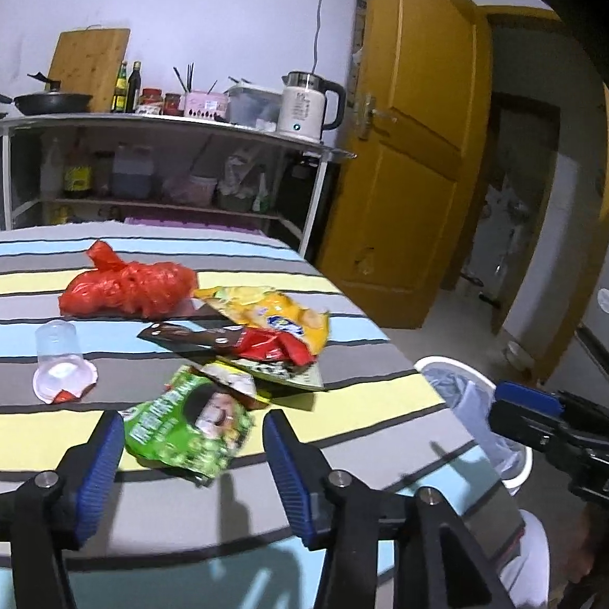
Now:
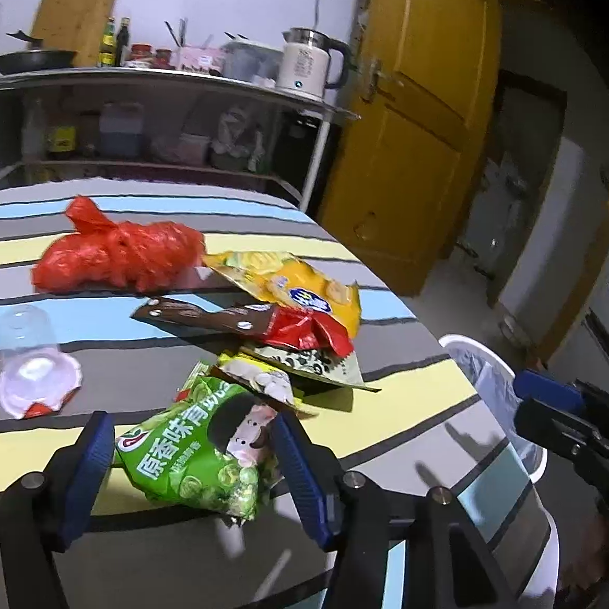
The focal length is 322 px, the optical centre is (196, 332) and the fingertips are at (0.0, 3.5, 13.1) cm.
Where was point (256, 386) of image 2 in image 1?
[225, 382]
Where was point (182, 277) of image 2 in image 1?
[178, 306]
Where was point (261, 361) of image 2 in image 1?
[232, 366]
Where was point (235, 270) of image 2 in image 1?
[221, 301]
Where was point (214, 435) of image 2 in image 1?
[187, 414]
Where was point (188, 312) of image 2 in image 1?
[180, 332]
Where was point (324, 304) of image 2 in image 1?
[298, 328]
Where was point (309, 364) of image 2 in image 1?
[275, 372]
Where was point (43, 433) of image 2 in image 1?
[66, 414]
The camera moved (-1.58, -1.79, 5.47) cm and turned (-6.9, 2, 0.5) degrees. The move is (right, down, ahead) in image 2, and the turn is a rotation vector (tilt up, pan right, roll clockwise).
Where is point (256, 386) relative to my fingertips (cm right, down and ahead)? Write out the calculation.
In image 1: (225, 382)
Lens distortion: small
With the camera's turn undone = (225, 382) rotated by (6.9, -2, -0.5) degrees = (214, 343)
Parallax in y = 343 − 386 = -43 px
Pixels from centre = 343 − 332 = 11 px
Depth = (focal length × move down − pixels from centre × move ahead) ÷ parallax = (322 × (-1.79) − 11 × 5.47) ÷ (-43) = (-576.38 − 60.17) ÷ (-43) = -636.55 ÷ (-43) = 14.8 cm
Right of the camera = (x − centre x) × depth ÷ focal length = (256 − 196) × 14.8 ÷ 322 = 2.8 cm
Down from the camera = (y − centre y) × depth ÷ focal length = (386 − 332) × 14.8 ÷ 322 = 2.5 cm
From the fingertips = (right, down, depth) − fingertips = (2.8, 2.5, 14.8) − (0.0, 3.5, 13.1) = (2.8, -1.0, 1.7) cm
Between the fingers? no
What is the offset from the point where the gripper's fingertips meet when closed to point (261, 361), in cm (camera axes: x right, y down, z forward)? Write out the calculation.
In image 1: (232, 366)
Lens distortion: small
With the camera's turn undone = (232, 366) rotated by (6.9, -2, -0.5) degrees = (221, 327)
Parallax in x = 221 − 261 = -40 px
Pixels from centre = 221 − 196 = 25 px
Depth = (focal length × move right − pixels from centre × move ahead) ÷ parallax = (322 × (-1.58) − 25 × 5.47) ÷ (-40) = (-508.76 − 136.75) ÷ (-40) = -645.51 ÷ (-40) = 16.1 cm
Right of the camera ≈ 3.4 cm
Down from the camera ≈ 1.5 cm
From the fingertips = (right, down, depth) − fingertips = (3.4, 1.5, 16.1) − (0.0, 3.5, 13.1) = (3.4, -2.0, 3.0) cm
Between the fingers? no
